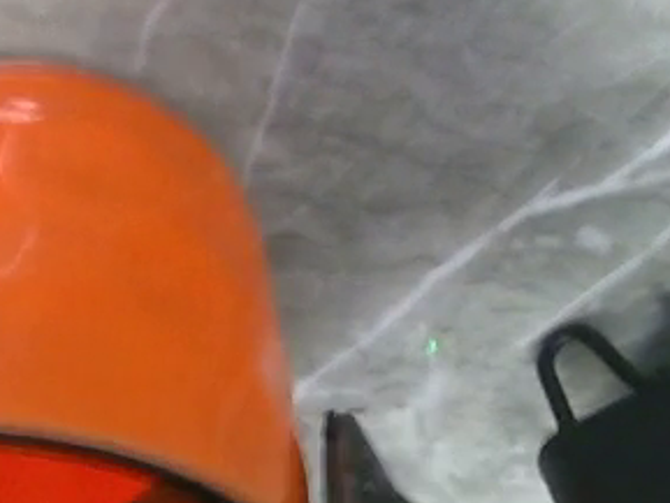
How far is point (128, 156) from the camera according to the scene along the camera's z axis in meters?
0.135

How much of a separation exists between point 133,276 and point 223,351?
0.015 meters

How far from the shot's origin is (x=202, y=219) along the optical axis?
0.445 feet

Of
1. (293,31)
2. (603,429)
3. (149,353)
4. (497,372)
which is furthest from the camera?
(497,372)

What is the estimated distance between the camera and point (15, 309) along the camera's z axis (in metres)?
0.099

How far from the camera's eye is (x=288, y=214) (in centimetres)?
17.5

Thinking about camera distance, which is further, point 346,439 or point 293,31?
point 293,31

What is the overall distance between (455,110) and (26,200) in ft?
0.267

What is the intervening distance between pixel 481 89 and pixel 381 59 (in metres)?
0.019

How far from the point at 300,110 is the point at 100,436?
0.085 metres

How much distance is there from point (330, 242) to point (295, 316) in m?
0.020

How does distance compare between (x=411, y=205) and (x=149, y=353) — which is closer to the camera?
(x=149, y=353)

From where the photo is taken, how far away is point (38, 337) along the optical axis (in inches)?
3.81

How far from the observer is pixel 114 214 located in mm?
120

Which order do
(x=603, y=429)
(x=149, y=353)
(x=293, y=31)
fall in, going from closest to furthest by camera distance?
1. (x=149, y=353)
2. (x=293, y=31)
3. (x=603, y=429)

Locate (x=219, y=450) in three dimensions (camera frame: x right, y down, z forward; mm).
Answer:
(-13, 22, 100)

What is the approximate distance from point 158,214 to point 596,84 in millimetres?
86

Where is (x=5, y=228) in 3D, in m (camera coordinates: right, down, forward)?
(-0.040, -0.003, 0.110)

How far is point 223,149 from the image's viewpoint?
0.165m

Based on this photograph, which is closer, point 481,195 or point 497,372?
point 481,195

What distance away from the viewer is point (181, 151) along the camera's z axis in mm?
147

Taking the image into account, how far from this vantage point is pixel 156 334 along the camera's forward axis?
0.106 meters

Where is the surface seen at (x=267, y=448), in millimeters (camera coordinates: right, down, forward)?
(-8, 24, 109)
